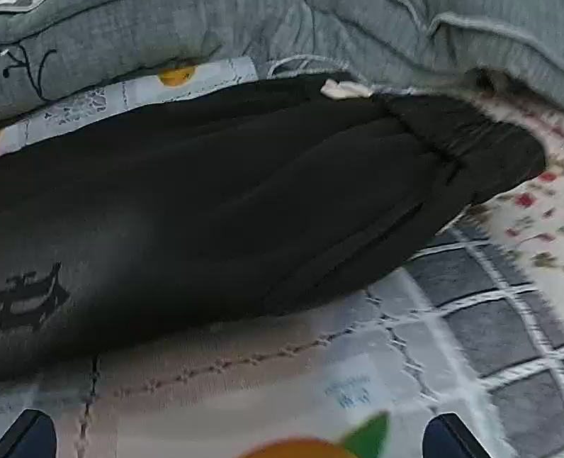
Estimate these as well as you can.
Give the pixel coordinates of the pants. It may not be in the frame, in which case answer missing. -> [119, 240]
